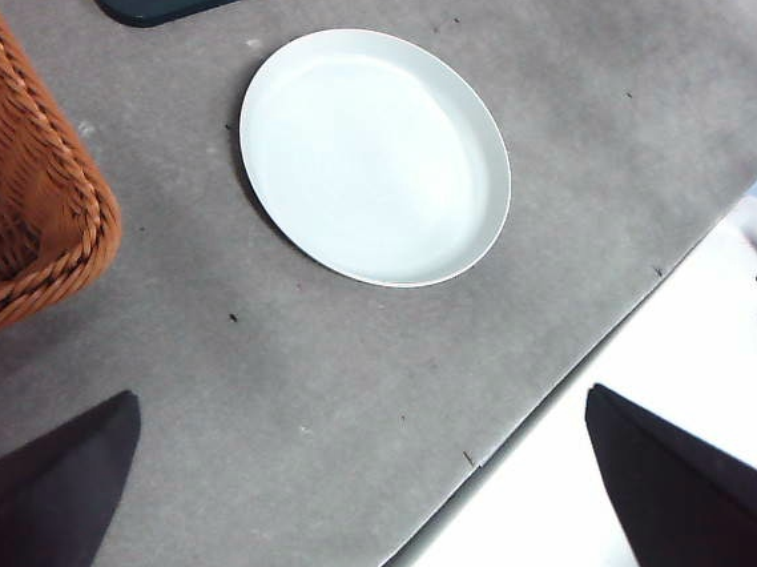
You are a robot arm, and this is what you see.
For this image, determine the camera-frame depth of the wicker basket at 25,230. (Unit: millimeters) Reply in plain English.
From the viewpoint of this photo, the wicker basket at 25,230 is 309 millimeters away.
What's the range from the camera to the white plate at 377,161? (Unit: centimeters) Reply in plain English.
In camera coordinates, the white plate at 377,161 has a depth of 40.5 centimeters.
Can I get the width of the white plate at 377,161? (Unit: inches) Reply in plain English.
The estimated width of the white plate at 377,161 is 7.4 inches.
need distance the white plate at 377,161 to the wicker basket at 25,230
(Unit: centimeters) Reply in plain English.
The white plate at 377,161 and the wicker basket at 25,230 are 21.1 centimeters apart.
